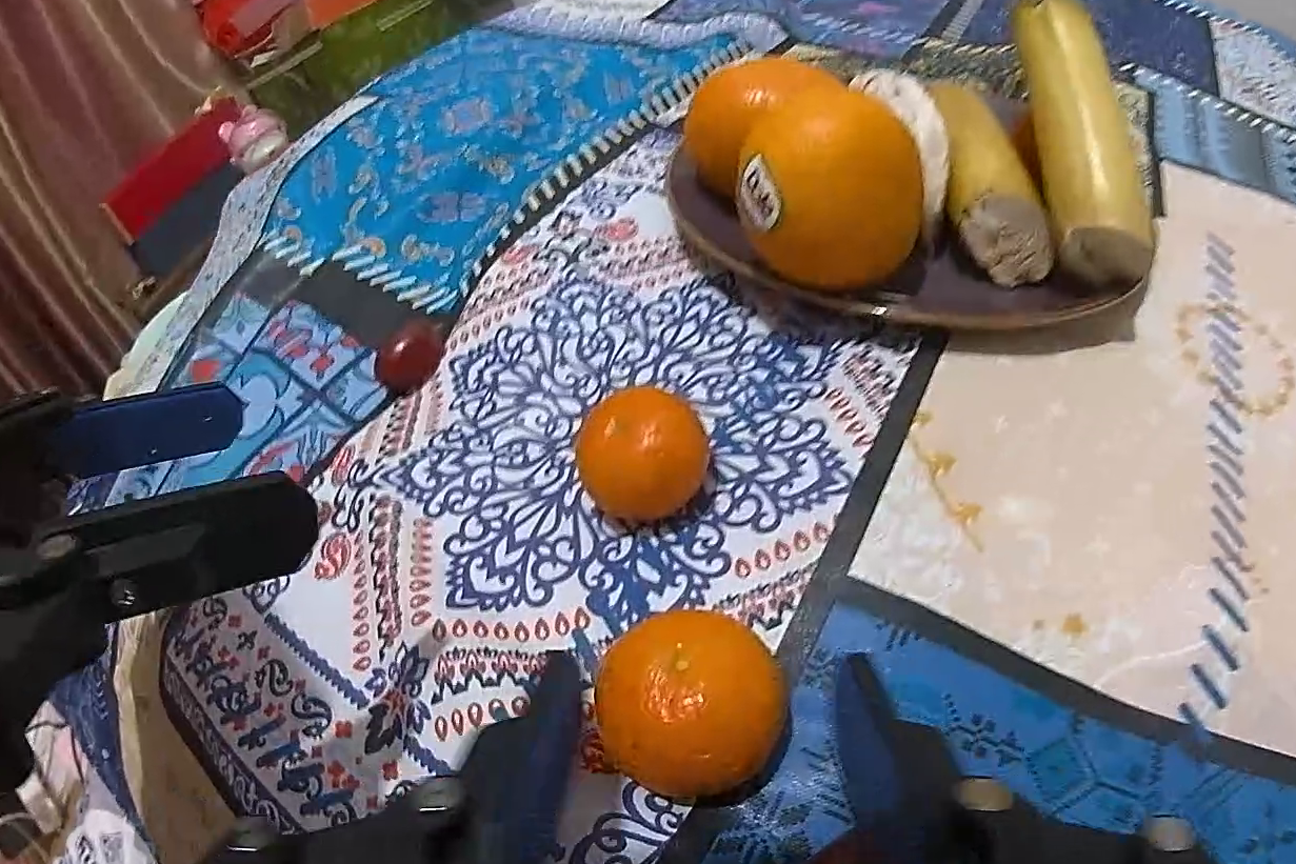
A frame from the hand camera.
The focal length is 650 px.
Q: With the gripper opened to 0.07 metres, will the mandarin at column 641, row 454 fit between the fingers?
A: yep
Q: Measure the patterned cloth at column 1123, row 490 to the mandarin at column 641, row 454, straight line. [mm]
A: The actual distance between the patterned cloth at column 1123, row 490 and the mandarin at column 641, row 454 is close to 128 millimetres.
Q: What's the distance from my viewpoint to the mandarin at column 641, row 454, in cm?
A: Relative to the camera, the mandarin at column 641, row 454 sits at a depth of 15.1 centimetres.
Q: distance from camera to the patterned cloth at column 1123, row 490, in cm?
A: The range from the camera to the patterned cloth at column 1123, row 490 is 15.0 centimetres.
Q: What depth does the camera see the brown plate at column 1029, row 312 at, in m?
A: Along the camera's viewing axis, the brown plate at column 1029, row 312 is 0.166 metres out.
